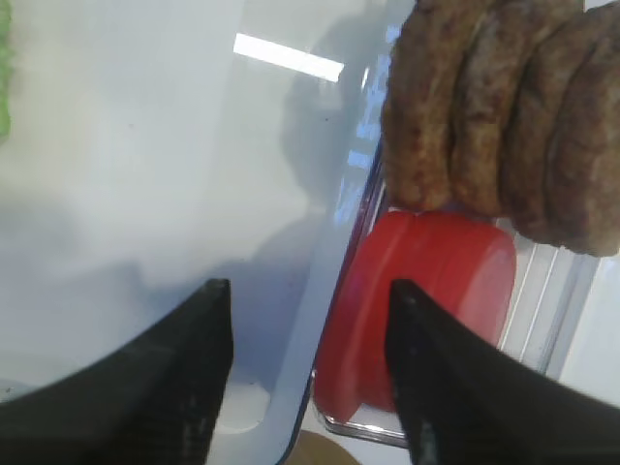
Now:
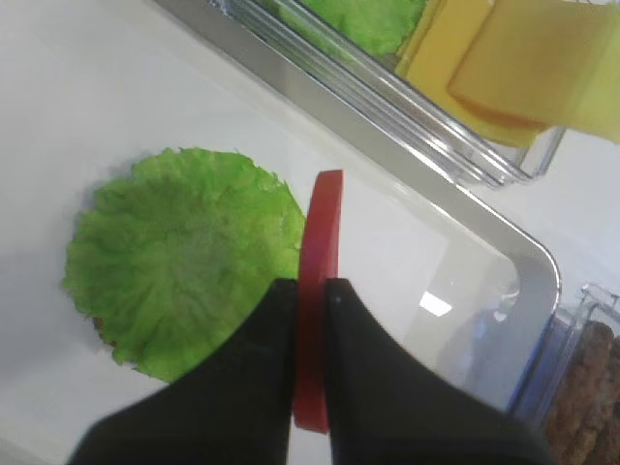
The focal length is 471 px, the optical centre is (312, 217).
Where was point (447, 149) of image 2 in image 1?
out of view
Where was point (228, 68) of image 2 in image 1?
out of view
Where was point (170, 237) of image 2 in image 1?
out of view
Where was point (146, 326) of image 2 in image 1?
out of view
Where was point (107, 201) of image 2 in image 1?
out of view
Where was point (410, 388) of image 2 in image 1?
on the gripper
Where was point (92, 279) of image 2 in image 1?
out of view
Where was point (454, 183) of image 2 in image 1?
out of view
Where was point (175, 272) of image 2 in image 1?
out of view
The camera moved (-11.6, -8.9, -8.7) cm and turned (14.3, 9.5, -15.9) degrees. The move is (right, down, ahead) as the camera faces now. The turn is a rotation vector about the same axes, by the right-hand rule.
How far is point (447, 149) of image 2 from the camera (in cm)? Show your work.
Same point in image 1: out of view, so can't triangulate
Depth by eye ≈ 26.2 cm
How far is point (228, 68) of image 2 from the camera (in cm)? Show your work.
Same point in image 1: out of view, so can't triangulate
Depth by eye ≈ 27.1 cm
